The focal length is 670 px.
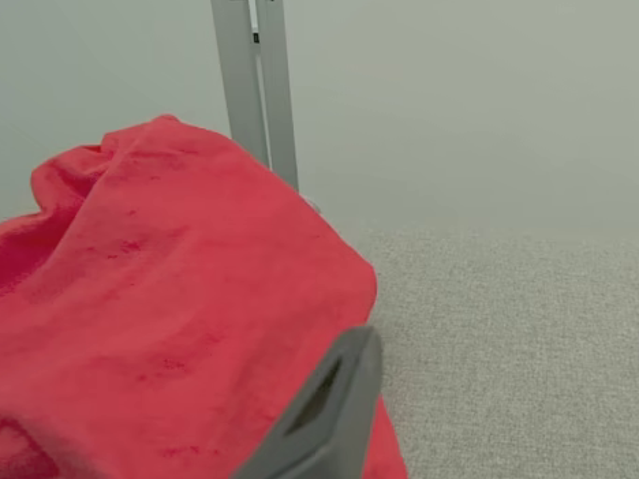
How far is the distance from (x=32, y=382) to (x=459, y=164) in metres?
0.64

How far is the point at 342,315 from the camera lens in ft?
0.94

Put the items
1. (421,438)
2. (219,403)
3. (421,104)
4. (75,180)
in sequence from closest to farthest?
(219,403) < (421,438) < (75,180) < (421,104)

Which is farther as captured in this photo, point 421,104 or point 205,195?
point 421,104

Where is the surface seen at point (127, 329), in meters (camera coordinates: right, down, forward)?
(-0.066, 0.033, 0.259)

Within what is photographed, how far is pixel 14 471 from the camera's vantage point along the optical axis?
0.23m

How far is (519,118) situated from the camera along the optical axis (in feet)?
2.52

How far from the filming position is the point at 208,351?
0.785 ft

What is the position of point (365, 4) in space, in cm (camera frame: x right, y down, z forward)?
(5.1, -25.3, 75.9)

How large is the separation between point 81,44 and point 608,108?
60.5 centimetres

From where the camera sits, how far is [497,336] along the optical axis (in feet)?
1.12

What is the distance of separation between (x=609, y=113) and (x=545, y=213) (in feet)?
0.47

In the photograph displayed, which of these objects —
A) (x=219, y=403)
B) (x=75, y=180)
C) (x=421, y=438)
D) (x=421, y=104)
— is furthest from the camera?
(x=421, y=104)

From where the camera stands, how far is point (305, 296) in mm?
276

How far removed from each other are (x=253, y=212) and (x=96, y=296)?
0.222ft

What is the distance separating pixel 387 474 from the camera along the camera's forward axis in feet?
0.82

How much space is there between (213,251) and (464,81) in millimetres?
562

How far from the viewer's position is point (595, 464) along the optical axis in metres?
0.26

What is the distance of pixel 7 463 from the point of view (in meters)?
0.23

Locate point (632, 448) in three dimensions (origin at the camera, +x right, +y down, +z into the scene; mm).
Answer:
(131, 89, 261)

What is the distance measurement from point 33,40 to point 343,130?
36.1cm

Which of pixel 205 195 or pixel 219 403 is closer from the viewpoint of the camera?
pixel 219 403

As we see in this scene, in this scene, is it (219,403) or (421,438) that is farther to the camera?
(421,438)
